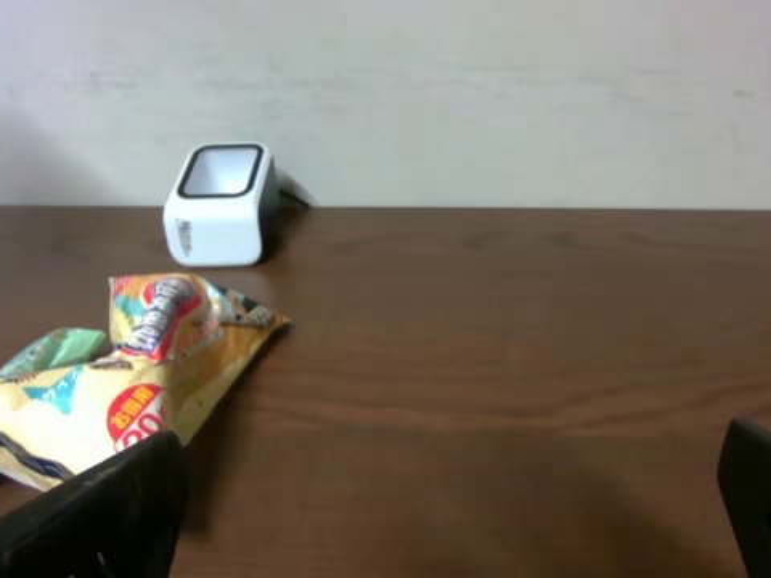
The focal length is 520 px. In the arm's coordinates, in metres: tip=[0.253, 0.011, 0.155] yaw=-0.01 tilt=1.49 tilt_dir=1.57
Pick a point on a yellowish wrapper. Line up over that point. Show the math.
Yellowish wrapper: at (52, 419)
Going straight down, the gripper lands: below the image
Offset right in the image ≈ -0.176 m
Offset up in the image ≈ 0.102 m
Image right, in the arm's axes = (cos(yaw), sin(yaw)) = (cos(-0.01), sin(-0.01)) = (1.000, -0.010)
Image up, in the arm's axes = (-sin(yaw), cos(yaw)) = (0.010, 1.000)
Move = offset right × image right + offset up × image up = -0.176 × (1.000, -0.010) + 0.102 × (0.010, 1.000) = (-0.175, 0.104) m
Target = tip + move = (0.253, 0.011) + (-0.175, 0.104) = (0.078, 0.115) m
Distance to move = √((-0.175)² + 0.104²) = 0.204 m
Lined up before the move (within 0.02 m)? 0.204 ≥ 0.02, so no
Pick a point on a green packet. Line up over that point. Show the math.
Green packet: at (66, 347)
Going straight down, the gripper lands: below the image
Offset right in the image ≈ -0.262 m
Offset up in the image ≈ 0.216 m
Image right, in the arm's axes = (cos(yaw), sin(yaw)) = (cos(-0.01), sin(-0.01)) = (1.000, -0.010)
Image up, in the arm's axes = (-sin(yaw), cos(yaw)) = (0.010, 1.000)
Move = offset right × image right + offset up × image up = -0.262 × (1.000, -0.010) + 0.216 × (0.010, 1.000) = (-0.260, 0.219) m
Target = tip + move = (0.253, 0.011) + (-0.260, 0.219) = (-0.007, 0.230) m
Distance to move = √((-0.260)² + 0.219²) = 0.340 m
Lined up before the move (within 0.02 m)? 0.340 ≥ 0.02, so no
